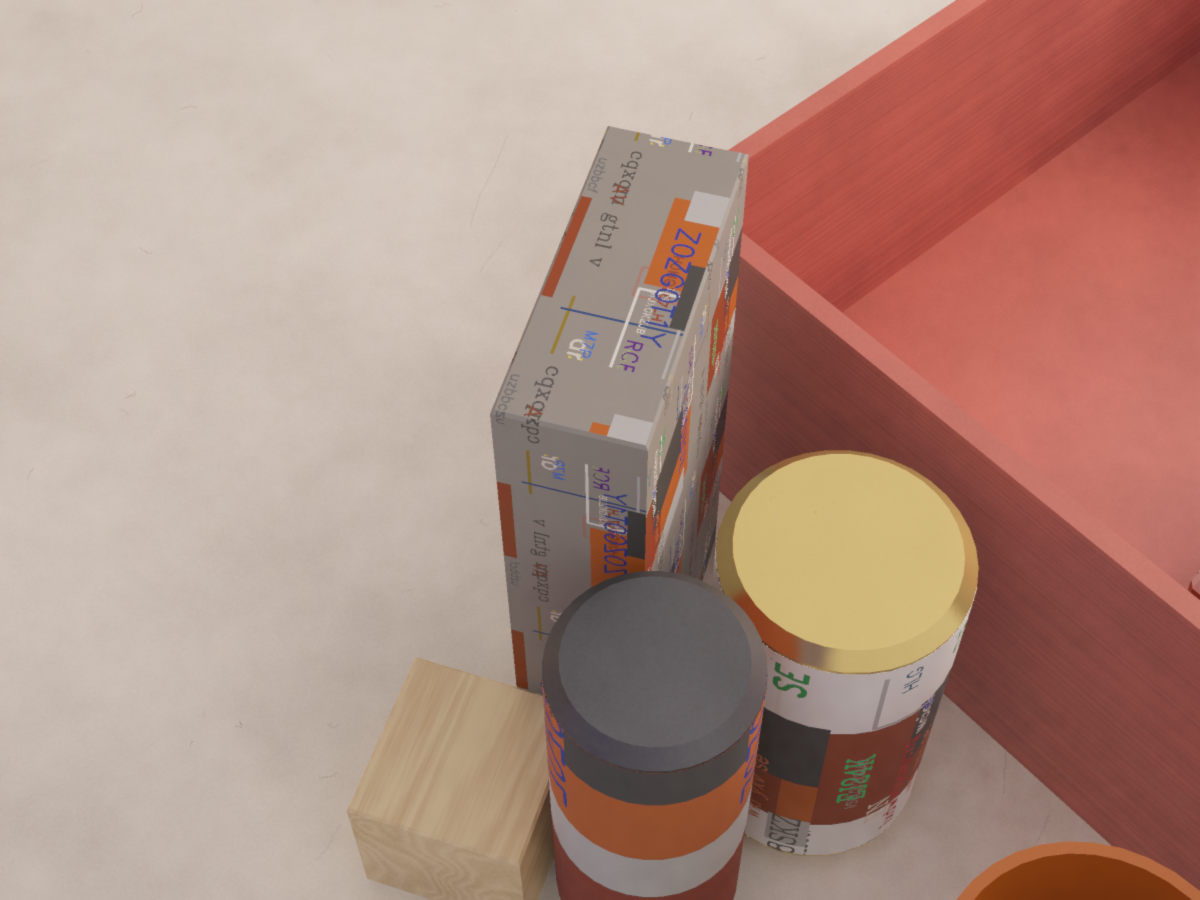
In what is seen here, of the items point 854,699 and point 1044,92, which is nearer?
point 854,699

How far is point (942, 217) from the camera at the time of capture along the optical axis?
0.65 meters

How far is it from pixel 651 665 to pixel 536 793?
8.9 cm

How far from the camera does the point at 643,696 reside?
15.95 inches

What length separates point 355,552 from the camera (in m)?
0.59

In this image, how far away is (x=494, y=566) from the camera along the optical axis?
1.911ft

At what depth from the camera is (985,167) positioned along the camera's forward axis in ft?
2.12

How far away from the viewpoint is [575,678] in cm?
40.8

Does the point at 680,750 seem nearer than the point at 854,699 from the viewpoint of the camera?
Yes

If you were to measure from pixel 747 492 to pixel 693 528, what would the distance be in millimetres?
63

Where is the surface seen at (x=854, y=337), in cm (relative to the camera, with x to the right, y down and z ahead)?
(7.0, -3.1, 48.4)

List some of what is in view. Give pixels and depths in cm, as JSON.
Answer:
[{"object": "cube", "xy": [457, 790], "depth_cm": 48.2}]

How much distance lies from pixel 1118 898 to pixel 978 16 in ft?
0.94

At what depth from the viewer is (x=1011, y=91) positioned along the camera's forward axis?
0.62 m

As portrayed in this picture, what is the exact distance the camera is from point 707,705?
0.40m

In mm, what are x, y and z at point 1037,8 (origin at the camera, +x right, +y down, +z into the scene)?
(147, -148, 591)

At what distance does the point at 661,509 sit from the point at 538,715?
92 millimetres

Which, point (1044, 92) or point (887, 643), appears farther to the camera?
point (1044, 92)
